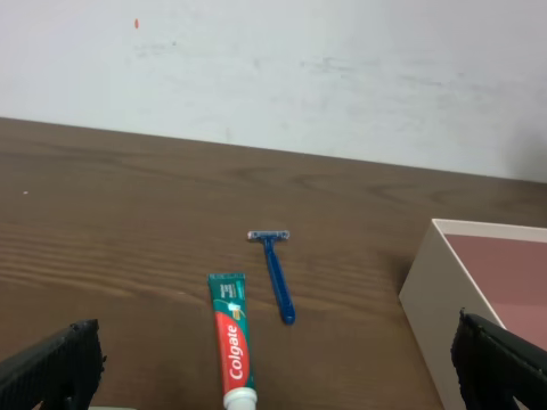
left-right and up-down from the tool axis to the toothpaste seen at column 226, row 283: 1.5 inches left and 5.2 inches down
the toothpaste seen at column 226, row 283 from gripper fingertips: 9.4 inches
